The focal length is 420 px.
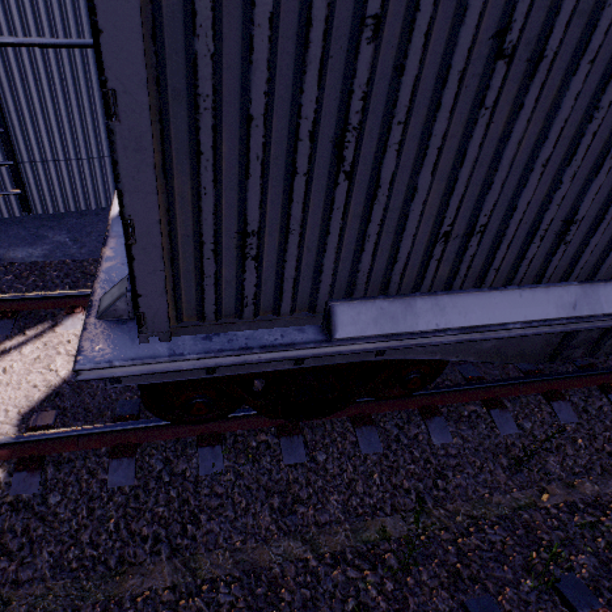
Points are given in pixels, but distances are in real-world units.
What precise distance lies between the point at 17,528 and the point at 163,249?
266 cm

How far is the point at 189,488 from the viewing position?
3.75 meters

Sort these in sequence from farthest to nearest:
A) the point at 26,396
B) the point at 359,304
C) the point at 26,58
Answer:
the point at 26,58 → the point at 26,396 → the point at 359,304

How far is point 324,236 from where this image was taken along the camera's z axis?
2832 mm

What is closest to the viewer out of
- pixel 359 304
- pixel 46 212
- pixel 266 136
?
pixel 266 136

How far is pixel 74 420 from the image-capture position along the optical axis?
4023 millimetres

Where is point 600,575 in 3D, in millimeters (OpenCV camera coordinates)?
(2338, 2139, 3729)

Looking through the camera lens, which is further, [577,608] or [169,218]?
[577,608]

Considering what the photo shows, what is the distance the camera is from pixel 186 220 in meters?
2.51

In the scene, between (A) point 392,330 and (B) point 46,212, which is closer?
(A) point 392,330

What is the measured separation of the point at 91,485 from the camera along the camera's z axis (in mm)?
3609

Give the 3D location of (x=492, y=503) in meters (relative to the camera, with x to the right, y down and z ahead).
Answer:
(1.70, 1.81, 4.18)

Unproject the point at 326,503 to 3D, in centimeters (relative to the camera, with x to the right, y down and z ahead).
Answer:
(17, 173, 388)

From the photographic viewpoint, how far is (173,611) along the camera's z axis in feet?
10.3

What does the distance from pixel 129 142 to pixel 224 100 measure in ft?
1.80

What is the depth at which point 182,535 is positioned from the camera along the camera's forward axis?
350 cm

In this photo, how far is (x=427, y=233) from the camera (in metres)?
3.09

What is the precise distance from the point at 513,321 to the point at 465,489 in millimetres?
1693

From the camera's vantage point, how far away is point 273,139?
92.0 inches

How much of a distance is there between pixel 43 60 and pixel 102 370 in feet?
19.2

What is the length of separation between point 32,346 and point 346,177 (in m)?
4.20

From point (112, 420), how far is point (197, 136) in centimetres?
308
